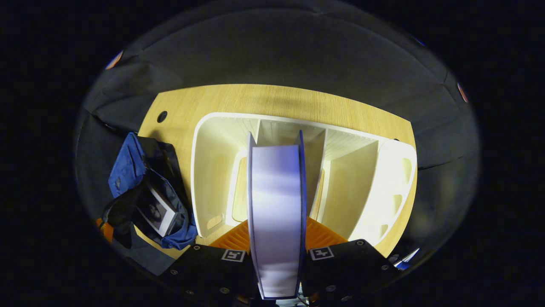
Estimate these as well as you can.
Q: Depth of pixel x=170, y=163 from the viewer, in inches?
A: 12.8
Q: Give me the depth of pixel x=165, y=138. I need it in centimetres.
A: 35.9
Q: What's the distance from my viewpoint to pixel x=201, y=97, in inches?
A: 14.0
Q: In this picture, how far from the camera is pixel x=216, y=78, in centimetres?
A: 30.8
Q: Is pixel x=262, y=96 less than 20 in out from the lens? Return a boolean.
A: True
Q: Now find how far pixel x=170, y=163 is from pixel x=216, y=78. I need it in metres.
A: 0.305
